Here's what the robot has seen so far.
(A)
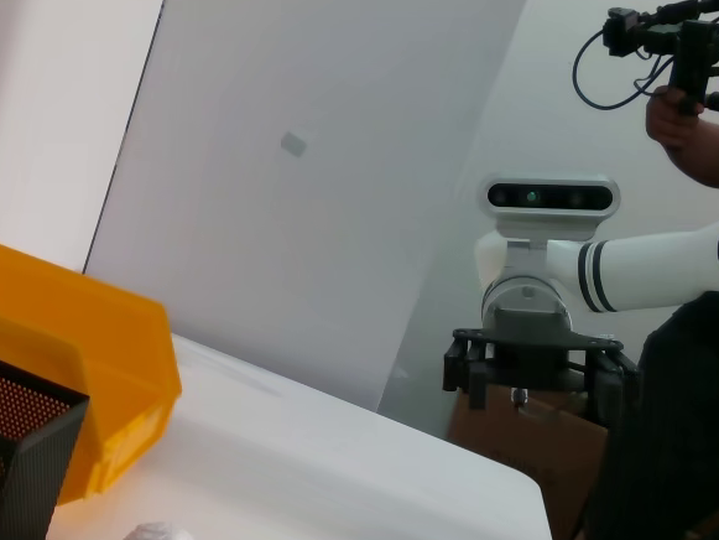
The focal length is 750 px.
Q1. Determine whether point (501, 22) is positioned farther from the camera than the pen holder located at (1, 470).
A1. yes

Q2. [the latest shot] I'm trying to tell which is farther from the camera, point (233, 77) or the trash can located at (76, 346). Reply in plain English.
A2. Point (233, 77) is further away.

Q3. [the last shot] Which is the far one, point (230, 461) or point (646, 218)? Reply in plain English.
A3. Point (646, 218) is further away.

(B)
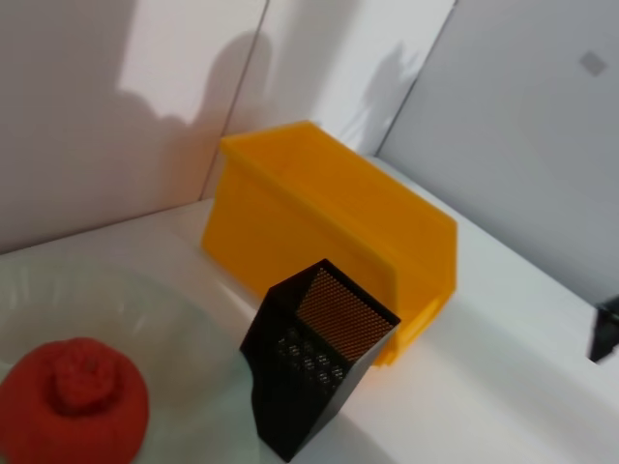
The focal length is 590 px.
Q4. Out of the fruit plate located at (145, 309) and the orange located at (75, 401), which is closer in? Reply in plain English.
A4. It's the orange.

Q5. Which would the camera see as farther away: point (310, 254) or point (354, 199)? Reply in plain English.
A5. It's point (354, 199).

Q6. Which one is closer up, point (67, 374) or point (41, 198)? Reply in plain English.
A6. Point (67, 374), I think.

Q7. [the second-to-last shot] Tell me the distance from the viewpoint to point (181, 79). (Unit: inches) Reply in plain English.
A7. About 35.2 inches from the camera.

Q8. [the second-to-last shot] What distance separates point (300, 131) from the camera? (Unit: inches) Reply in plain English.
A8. I'd say 34.9 inches.

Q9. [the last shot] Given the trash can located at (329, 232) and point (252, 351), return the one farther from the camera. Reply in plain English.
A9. The trash can located at (329, 232) lies farther out.

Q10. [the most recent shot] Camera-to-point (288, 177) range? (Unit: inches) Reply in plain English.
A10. Close to 24.1 inches.

